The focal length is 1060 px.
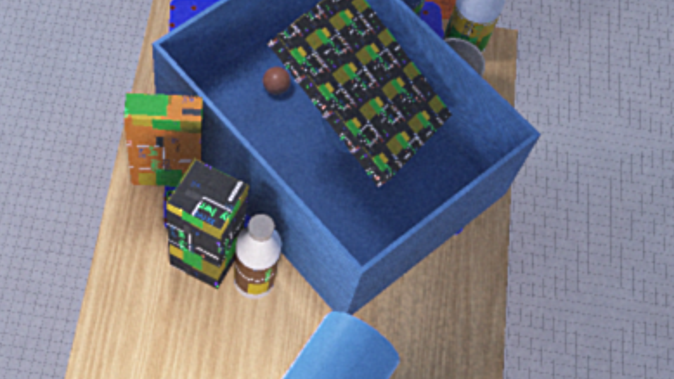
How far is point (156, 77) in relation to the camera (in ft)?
4.56

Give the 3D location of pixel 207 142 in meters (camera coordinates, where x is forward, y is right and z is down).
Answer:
(1.384, -0.171, -0.062)

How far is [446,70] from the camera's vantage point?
140.5cm

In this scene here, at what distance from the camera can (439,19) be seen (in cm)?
160.6

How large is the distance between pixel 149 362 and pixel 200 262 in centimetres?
14.3

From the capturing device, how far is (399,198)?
1.46m

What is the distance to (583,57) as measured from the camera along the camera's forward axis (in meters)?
2.66

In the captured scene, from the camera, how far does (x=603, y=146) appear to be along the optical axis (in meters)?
2.55

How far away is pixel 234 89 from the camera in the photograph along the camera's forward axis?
1507mm

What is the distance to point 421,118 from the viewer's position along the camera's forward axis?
1.37 metres

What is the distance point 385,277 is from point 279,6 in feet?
1.39

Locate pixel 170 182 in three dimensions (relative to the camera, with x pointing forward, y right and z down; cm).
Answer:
(141.8, -22.5, -1.0)

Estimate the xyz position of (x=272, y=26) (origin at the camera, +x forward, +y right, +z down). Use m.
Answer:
(1.525, -0.093, -0.235)

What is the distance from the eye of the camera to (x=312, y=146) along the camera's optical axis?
1.48 metres
